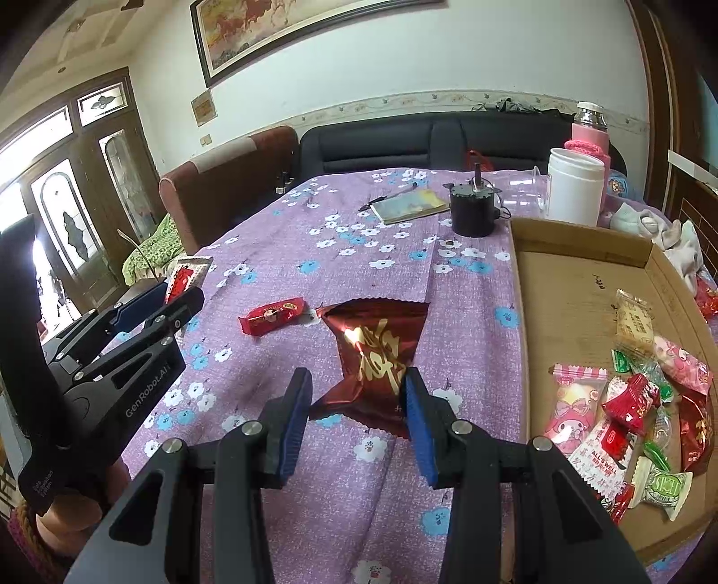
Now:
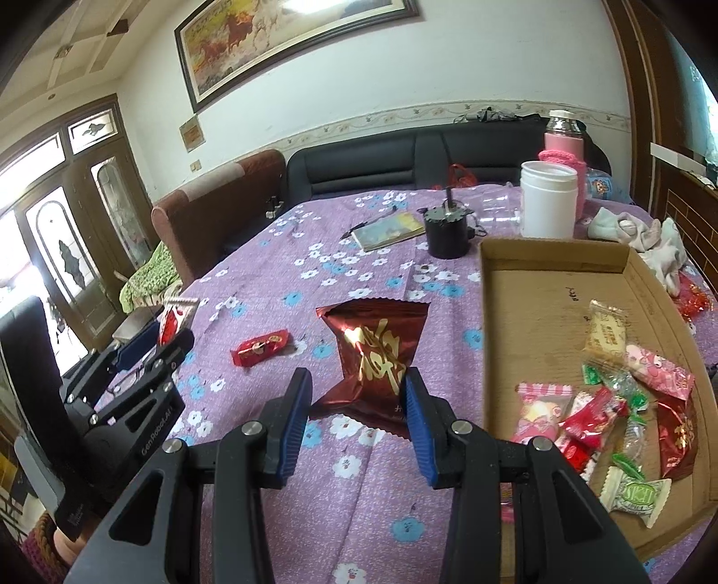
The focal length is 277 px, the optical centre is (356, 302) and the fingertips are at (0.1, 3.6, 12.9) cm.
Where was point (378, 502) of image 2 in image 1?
[406, 490]
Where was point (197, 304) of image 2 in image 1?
[209, 264]
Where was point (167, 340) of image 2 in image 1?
[174, 299]
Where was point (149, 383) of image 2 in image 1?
[146, 338]
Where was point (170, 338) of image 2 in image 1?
[177, 297]
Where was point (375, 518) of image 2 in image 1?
[403, 508]
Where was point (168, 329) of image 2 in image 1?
[176, 288]
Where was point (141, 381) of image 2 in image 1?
[138, 336]
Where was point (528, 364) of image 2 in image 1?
[562, 346]
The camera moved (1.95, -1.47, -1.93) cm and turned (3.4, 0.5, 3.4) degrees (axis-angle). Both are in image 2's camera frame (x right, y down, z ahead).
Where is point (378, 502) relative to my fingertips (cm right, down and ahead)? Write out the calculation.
Match in image 1: (406, 490)
Lens distortion: too large to triangulate
Estimated depth ≈ 14.0 cm
Right of the camera ≈ 1.4 cm
Down from the camera ≈ 12.5 cm
From the fingertips = (right, down, depth) - fingertips = (1.4, 12.5, 14.0) - (0.1, 3.6, 12.9) = (1.3, 8.9, 1.1) cm
Between the fingers? no
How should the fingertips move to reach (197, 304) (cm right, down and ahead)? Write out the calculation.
Match in image 1: (209, 264)
Lens distortion: too large to triangulate
Estimated depth ≈ 19.6 cm
Right of the camera ≈ -12.8 cm
Down from the camera ≈ 0.2 cm
From the fingertips = (right, down, depth) - fingertips = (-12.8, 0.2, 19.6) - (0.1, 3.6, 12.9) = (-12.9, -3.4, 6.7) cm
Between the fingers? no
